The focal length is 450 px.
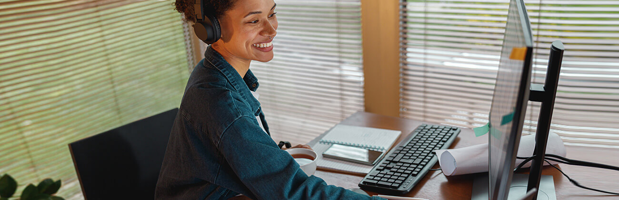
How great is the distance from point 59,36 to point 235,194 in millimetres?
1376

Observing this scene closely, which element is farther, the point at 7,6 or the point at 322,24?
the point at 322,24

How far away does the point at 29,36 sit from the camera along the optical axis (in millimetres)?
1922

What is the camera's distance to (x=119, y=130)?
1.38 m

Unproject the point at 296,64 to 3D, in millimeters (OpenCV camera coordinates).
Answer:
(-70, -190, 2424)

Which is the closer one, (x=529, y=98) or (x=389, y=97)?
(x=529, y=98)

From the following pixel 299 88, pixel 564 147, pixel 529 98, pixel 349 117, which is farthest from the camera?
pixel 299 88

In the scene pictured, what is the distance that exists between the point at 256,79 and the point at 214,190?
0.40 metres

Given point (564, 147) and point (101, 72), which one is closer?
point (564, 147)

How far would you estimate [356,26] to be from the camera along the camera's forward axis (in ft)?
6.96

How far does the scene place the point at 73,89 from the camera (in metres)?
2.10

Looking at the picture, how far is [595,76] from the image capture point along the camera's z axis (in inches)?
66.0

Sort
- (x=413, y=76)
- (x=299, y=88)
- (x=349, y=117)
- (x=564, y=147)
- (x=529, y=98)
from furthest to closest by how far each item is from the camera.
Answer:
(x=299, y=88), (x=413, y=76), (x=349, y=117), (x=564, y=147), (x=529, y=98)

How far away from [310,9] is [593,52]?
1229 mm

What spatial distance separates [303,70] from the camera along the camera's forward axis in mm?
2406

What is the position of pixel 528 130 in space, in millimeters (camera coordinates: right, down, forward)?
(895, 123, 1846)

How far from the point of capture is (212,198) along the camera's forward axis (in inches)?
41.9

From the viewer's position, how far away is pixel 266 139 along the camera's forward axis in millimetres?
972

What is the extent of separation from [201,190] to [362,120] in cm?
78

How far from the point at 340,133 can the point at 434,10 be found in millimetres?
753

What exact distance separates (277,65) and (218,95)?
1.52 metres

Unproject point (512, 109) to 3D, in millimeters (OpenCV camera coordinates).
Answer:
(284, 14, 635)

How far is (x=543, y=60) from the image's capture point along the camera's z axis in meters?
1.72
